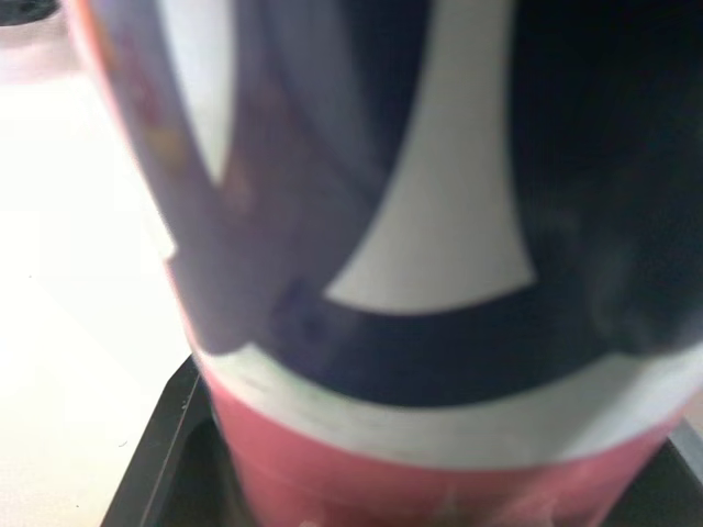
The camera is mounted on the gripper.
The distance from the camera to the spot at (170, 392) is 3 inches.
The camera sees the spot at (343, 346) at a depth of 2 inches.
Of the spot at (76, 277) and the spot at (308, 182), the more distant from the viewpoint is the spot at (76, 277).
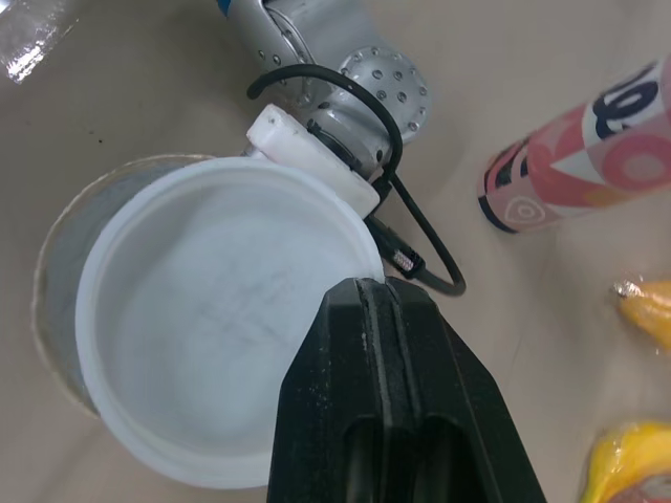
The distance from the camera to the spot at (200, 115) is 9 inches.
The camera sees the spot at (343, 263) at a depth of 4 inches.
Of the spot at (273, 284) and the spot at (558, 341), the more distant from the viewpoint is the spot at (558, 341).
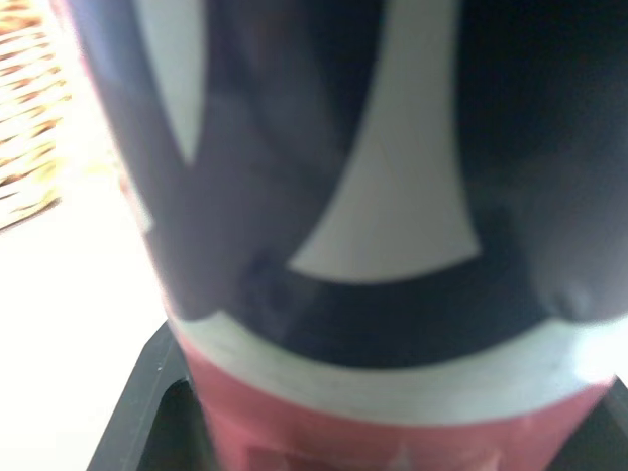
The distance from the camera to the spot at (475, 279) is 2 inches.
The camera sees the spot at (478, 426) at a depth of 3 inches.
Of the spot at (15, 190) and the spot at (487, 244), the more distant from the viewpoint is the spot at (15, 190).
